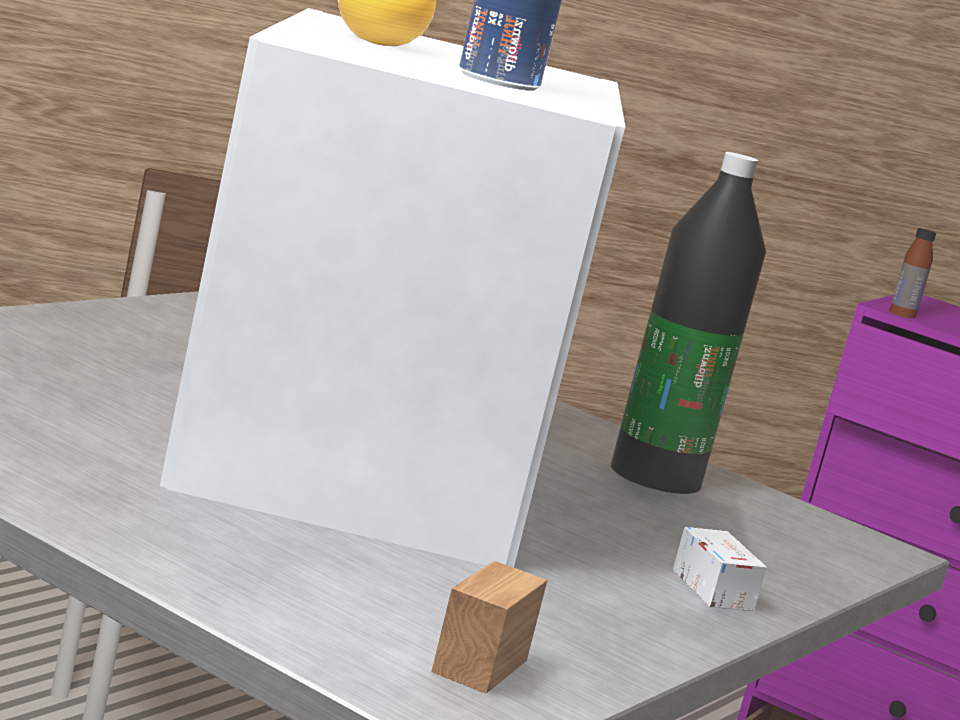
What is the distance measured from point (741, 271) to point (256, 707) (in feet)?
5.50

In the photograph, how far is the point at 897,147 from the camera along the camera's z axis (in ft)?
13.92

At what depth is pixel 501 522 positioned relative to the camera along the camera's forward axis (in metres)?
1.49

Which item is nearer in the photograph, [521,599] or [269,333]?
[521,599]

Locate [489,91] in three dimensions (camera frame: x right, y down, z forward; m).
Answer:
(0.007, -0.199, 1.436)

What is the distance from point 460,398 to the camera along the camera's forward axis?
4.804ft

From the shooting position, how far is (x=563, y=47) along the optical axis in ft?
13.07

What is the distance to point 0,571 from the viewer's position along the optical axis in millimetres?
3446

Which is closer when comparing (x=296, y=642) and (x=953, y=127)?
(x=296, y=642)

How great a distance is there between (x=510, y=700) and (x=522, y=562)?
26.2cm

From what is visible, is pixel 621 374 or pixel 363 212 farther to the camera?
pixel 621 374

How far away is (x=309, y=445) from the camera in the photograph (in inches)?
58.24

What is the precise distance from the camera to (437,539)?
4.897 feet

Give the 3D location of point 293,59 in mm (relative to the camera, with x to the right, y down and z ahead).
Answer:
(-135, -218, 1409)

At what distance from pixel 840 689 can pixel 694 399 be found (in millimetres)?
1536

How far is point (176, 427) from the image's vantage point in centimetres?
148.5

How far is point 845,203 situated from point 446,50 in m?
2.73
